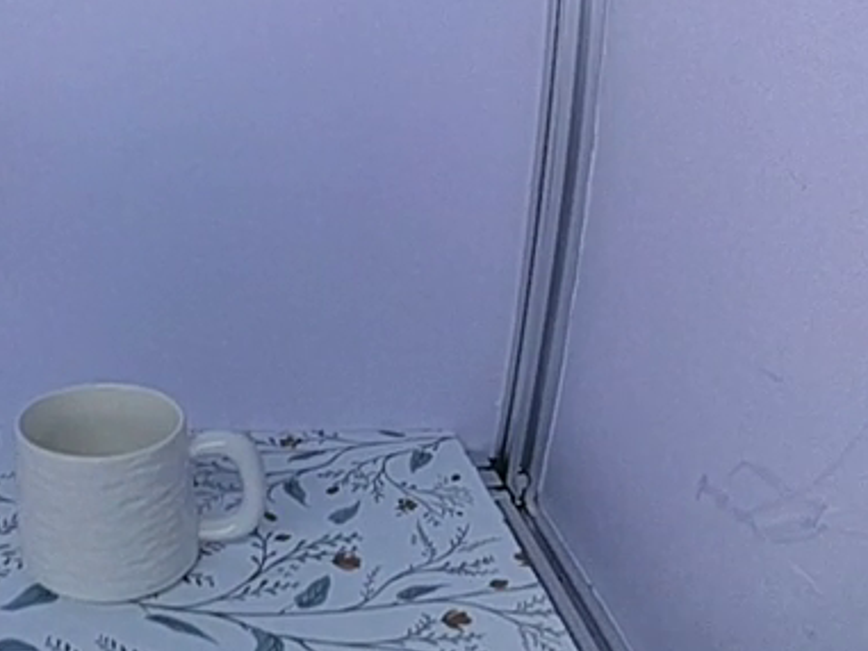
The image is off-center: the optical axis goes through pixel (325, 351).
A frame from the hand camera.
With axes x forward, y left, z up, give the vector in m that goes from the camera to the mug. (0.357, 0.103, -0.084)
